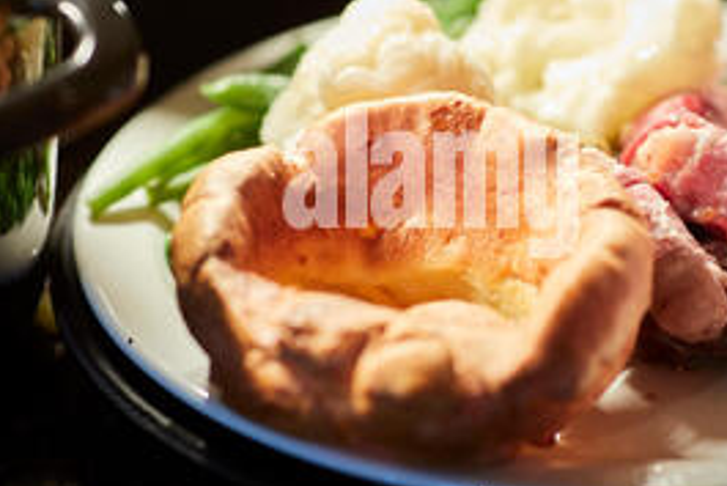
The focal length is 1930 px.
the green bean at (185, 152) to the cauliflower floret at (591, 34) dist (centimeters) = 11.5
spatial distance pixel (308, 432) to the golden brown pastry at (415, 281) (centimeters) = 4.9
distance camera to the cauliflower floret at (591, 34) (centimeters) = 52.5
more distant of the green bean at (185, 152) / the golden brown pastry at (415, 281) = green bean
